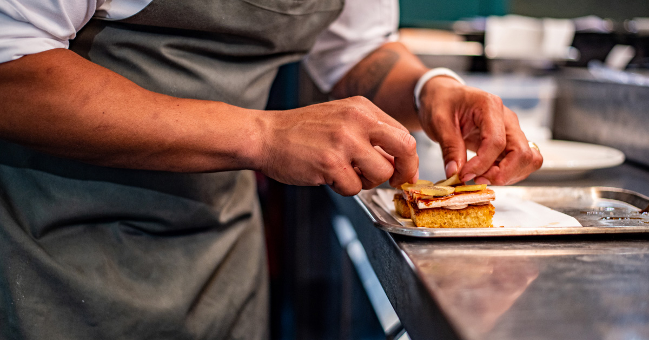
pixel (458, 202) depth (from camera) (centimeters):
47.1
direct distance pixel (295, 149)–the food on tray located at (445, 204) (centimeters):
13.1
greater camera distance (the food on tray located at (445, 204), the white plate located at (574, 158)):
white plate
